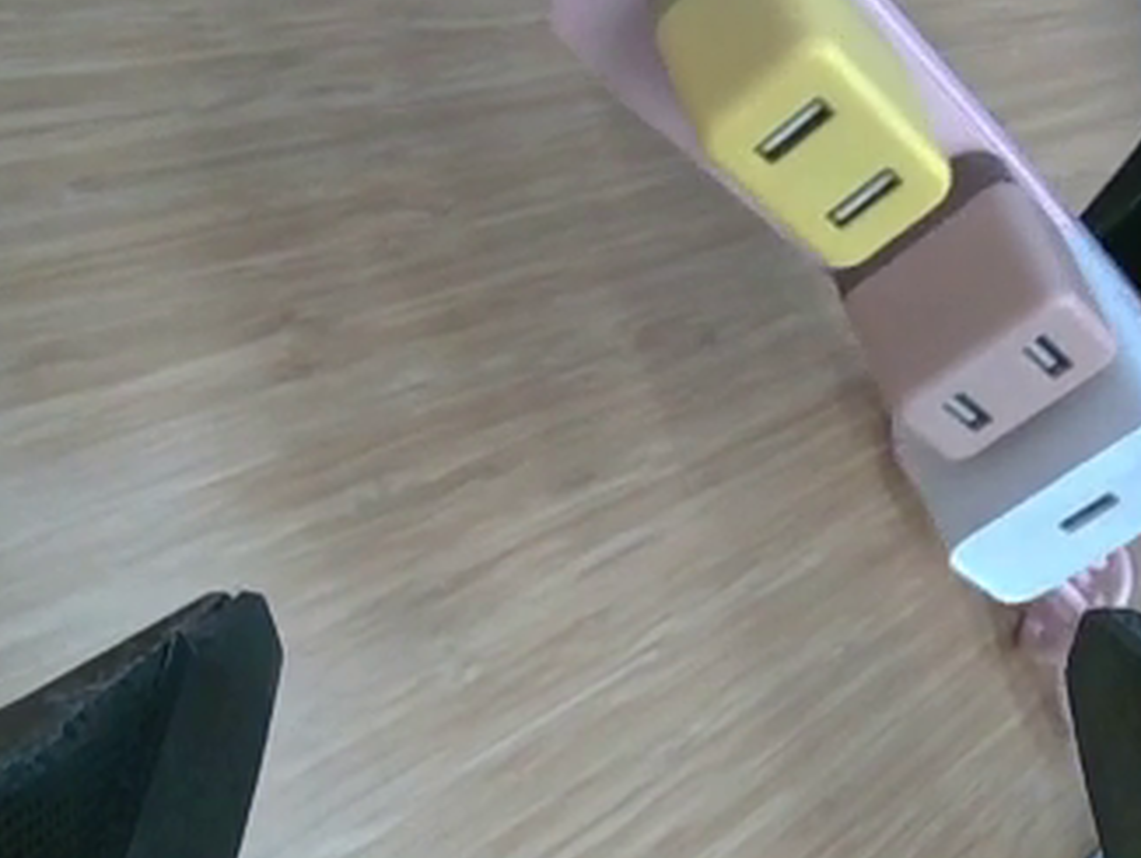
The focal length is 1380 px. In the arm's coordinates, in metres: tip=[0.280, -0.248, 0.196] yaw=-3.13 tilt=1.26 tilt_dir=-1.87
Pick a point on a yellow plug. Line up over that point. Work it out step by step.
Yellow plug: at (803, 103)
Going straight down, the gripper lands at: (46, 726)
Offset right in the picture ≈ 0.033 m
Offset up in the picture ≈ 0.081 m
Picture right, in the arm's axes = (cos(yaw), sin(yaw)) = (cos(-3.13), sin(-3.13)) = (-1.000, -0.012)
Picture up, in the arm's axes = (-sin(yaw), cos(yaw)) = (0.012, -1.000)
Move = offset right * picture right + offset up * picture up = 0.033 * (-1.000, -0.012) + 0.081 * (0.012, -1.000) = (-0.032, -0.081) m
Goal = tip + move = (0.280, -0.248) + (-0.032, -0.081) = (0.248, -0.329) m
Distance to move = sqrt((-0.032)^2 + (-0.081)^2) = 0.087 m
Already lined up (within 0.02 m)? 0.087 >= 0.02, so no
